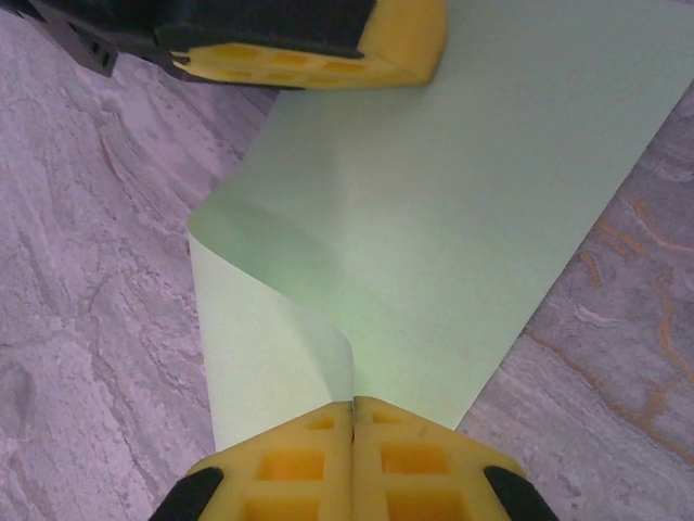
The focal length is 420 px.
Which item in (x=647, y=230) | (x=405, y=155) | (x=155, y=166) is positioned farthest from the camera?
(x=155, y=166)

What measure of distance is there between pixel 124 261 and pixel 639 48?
169 millimetres

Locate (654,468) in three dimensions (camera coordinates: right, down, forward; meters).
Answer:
(0.065, 0.044, 0.089)

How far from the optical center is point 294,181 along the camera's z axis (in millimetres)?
130

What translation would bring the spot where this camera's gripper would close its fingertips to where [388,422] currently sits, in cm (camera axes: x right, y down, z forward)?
(0.6, -0.5, -1.5)

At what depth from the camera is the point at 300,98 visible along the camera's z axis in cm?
13.2

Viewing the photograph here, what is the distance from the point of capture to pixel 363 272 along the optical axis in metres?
0.119

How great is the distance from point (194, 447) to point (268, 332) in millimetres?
47

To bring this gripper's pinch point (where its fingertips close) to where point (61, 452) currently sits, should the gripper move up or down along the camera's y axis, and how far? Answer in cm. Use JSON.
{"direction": "down", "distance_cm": 3.7}

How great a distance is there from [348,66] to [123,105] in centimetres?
11.6

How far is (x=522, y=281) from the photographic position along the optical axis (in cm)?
10.2

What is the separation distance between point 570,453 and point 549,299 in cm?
3.5

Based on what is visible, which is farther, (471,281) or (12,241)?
(12,241)

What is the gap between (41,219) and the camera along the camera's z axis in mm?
178

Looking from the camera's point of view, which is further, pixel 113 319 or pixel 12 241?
pixel 12 241

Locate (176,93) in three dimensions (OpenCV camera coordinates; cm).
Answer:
(-6.3, -6.1, 15.4)

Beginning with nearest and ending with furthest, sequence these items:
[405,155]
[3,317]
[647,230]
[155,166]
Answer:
[647,230] < [405,155] < [155,166] < [3,317]

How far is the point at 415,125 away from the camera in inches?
4.58

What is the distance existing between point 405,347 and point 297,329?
32mm

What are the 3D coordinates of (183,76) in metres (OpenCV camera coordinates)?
(-0.044, -0.049, 0.111)

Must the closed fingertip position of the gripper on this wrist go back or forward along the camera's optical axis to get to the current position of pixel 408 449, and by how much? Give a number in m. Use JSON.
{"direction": "back", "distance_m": 0.023}

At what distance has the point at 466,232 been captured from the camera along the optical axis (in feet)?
0.356

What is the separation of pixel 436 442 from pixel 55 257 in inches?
6.74

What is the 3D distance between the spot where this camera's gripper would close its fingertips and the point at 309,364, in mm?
30

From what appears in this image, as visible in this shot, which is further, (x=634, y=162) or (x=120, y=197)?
(x=120, y=197)

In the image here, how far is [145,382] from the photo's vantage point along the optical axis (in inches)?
5.76

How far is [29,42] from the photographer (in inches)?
7.61
